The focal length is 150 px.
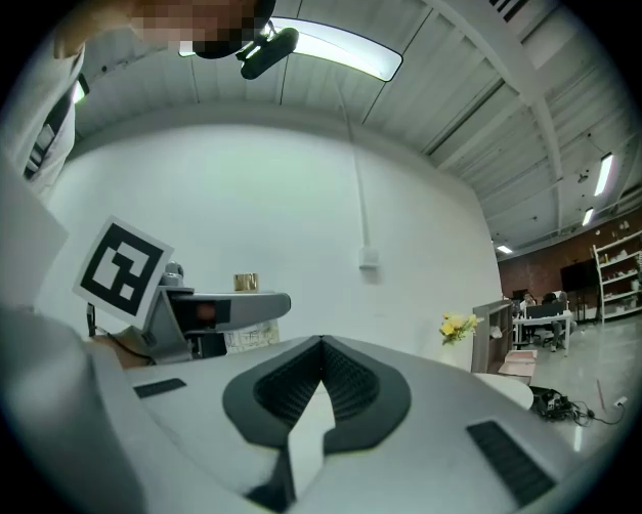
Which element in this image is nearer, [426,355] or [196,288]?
[196,288]

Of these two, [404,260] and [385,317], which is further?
[404,260]

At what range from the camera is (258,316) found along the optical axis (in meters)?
0.132

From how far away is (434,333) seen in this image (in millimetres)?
726

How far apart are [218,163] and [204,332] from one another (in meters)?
0.884

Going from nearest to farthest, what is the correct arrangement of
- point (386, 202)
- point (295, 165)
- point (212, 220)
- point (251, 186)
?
point (212, 220) < point (251, 186) < point (295, 165) < point (386, 202)

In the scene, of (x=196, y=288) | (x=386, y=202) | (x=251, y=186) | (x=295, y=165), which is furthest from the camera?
(x=386, y=202)

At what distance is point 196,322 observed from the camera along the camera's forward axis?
0.322 feet

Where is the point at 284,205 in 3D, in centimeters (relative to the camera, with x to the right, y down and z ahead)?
(-16.7, -23.5, 67.5)

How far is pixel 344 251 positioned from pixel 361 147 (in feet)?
2.690

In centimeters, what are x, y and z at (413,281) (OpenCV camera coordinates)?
(50.0, 13.0, 76.4)

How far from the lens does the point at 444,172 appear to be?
1.295m

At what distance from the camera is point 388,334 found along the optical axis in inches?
25.56

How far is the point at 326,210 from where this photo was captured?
727mm

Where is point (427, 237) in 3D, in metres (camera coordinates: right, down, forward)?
(0.695, -0.131, 0.892)

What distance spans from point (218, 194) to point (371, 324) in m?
0.908

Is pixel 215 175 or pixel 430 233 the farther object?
pixel 430 233

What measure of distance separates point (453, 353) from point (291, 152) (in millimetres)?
1264

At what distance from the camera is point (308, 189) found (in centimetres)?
73.2

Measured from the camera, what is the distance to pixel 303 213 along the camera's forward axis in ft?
2.265

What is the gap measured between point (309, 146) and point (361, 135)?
512 mm

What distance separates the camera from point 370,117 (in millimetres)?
1014

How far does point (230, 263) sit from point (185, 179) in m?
0.521
